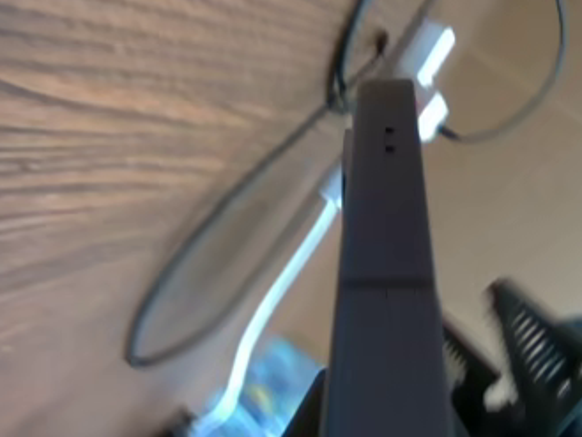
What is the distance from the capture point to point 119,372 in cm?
38.6

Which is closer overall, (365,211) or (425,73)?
(365,211)

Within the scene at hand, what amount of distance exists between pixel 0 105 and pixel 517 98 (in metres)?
0.870

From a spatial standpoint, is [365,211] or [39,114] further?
[39,114]

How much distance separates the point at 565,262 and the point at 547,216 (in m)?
0.083

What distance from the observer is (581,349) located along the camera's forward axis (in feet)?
0.986

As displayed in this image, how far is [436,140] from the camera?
3.098ft

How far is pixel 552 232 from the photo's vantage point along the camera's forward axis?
2.957ft

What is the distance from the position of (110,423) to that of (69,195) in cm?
28.1

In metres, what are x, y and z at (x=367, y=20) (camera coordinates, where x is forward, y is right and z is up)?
(0.371, 0.050, 0.131)

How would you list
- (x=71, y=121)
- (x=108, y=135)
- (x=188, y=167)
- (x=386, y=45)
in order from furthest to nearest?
(x=386, y=45) → (x=188, y=167) → (x=108, y=135) → (x=71, y=121)

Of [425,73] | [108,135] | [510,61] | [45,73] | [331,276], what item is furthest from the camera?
[331,276]

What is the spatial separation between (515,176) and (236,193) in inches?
26.79

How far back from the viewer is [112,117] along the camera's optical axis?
0.676ft

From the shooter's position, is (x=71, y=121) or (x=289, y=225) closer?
(x=71, y=121)

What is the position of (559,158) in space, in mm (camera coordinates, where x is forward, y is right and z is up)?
(882, 439, 98)

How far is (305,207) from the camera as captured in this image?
1.848 feet

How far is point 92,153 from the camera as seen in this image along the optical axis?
210 mm

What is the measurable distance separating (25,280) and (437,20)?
46.3 cm

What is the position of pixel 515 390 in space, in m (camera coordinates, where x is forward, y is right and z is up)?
(0.311, 0.126, -0.097)

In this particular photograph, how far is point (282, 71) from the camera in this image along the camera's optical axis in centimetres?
30.4

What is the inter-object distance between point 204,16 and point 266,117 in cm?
11.7

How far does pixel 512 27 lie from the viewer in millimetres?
878
